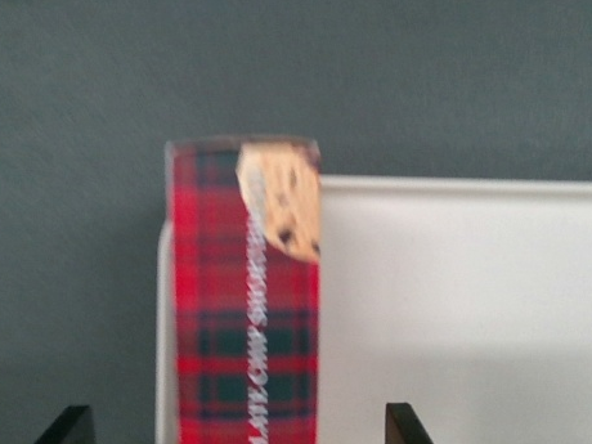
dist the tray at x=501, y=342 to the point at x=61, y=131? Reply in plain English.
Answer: My estimate is 9.0 in.
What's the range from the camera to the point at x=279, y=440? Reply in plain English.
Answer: Maybe 5.1 in.
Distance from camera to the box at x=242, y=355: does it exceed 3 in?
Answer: Yes.
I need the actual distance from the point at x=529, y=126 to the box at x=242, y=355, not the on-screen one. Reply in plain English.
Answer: Around 7.5 in, point to point.
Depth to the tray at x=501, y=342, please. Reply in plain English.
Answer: The tray at x=501, y=342 sits about 9.3 in away.
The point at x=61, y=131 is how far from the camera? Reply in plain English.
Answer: I'd say 9.0 in.
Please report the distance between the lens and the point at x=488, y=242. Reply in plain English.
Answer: Roughly 9.4 in.
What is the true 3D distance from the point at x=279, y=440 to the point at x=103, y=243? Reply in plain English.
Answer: Just about 5.5 in.
